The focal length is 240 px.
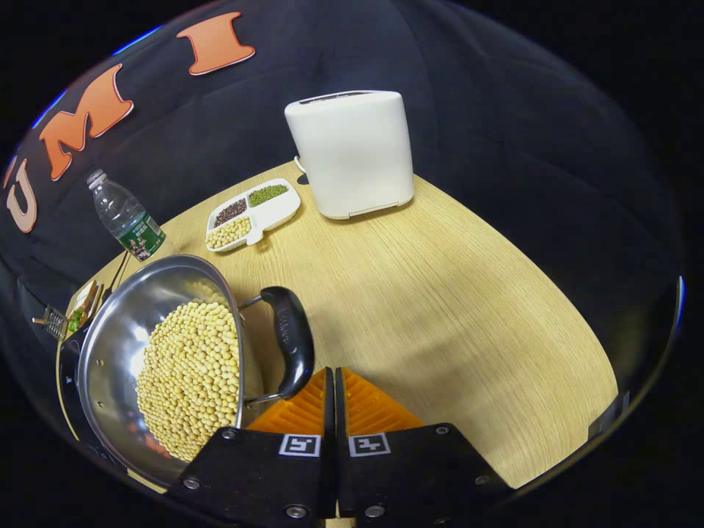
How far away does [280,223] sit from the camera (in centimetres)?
29.3

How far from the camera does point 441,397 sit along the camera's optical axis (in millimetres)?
130

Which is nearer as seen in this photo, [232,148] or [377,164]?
[377,164]

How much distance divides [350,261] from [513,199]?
576 millimetres

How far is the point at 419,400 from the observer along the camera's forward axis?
13.2 cm

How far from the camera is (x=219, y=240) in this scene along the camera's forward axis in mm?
281

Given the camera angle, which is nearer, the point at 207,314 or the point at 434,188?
the point at 207,314

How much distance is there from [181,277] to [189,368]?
105 millimetres

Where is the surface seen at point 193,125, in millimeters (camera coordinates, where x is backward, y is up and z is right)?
(-368, 389, -368)

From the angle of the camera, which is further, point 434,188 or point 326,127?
point 434,188

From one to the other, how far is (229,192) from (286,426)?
511mm

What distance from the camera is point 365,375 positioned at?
15.3cm

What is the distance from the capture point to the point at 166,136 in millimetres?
345

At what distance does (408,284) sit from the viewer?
0.657 ft

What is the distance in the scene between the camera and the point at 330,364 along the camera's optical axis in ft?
0.538

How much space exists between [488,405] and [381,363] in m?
0.093

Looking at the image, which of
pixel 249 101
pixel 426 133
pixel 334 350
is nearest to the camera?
pixel 334 350

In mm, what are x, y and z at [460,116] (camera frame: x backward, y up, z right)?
(-475, 461, 313)

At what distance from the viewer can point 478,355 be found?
14.5 cm

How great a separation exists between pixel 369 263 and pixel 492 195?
575 mm

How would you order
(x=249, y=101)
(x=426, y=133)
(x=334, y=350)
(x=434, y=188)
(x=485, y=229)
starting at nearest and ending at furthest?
(x=334, y=350)
(x=485, y=229)
(x=434, y=188)
(x=249, y=101)
(x=426, y=133)

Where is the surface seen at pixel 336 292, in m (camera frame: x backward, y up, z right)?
(-0.210, -0.030, -0.014)

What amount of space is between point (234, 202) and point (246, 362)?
14.13 inches
